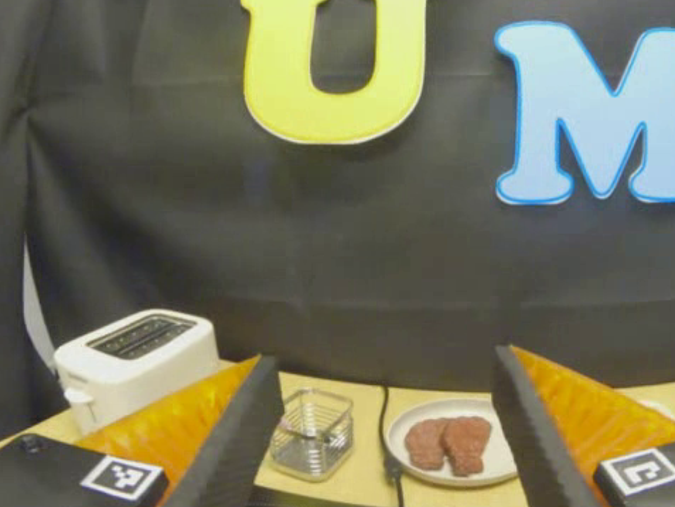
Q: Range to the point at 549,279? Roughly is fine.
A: 64 cm
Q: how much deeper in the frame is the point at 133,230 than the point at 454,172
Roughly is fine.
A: 16 cm
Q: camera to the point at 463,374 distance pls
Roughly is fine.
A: 72 cm
